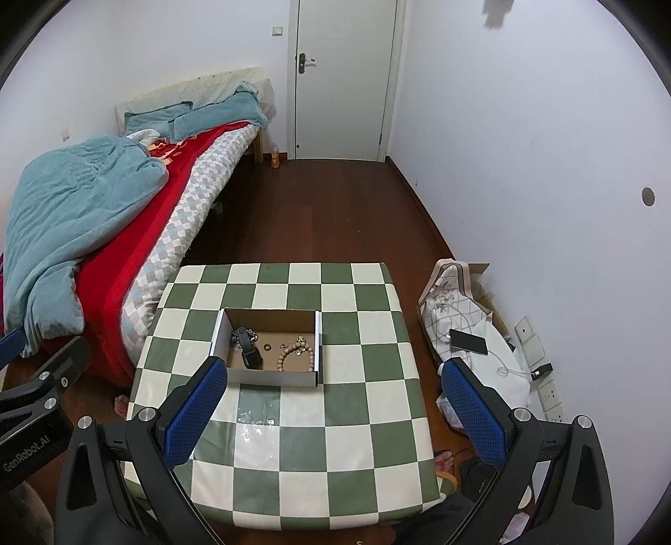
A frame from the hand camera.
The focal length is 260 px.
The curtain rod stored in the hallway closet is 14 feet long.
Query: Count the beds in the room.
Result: One
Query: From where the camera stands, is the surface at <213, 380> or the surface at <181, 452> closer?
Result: The surface at <181, 452>.
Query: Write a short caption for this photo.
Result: Gripper facing a checkered table in a bedroom
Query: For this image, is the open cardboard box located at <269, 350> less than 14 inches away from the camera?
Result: Nope.
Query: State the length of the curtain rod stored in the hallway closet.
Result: 14 feet
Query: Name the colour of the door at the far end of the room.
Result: White
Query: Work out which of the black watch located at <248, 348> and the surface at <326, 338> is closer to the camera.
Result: The black watch located at <248, 348>.
